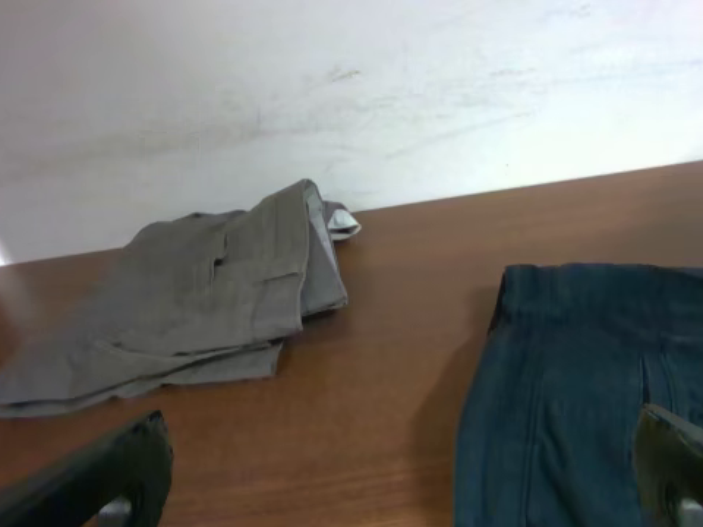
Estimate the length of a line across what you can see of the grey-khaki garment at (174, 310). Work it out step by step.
Real size ≈ 28.8 cm
Edges: (11, 357), (335, 264)
Size in pixels = √((335 − 11)² + (357 − 264)²) = 337 px
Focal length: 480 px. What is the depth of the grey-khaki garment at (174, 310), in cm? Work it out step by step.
Depth = focal length × real size / size in pixels = 480 × 28.8 / 337 = 41.0 cm
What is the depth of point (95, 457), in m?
0.073
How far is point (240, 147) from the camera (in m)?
0.584
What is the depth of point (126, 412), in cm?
36.0
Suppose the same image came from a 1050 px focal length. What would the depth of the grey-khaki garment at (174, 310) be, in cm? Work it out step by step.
Depth = focal length × real size / size in pixels = 1050 × 28.8 / 337 = 89.7 cm
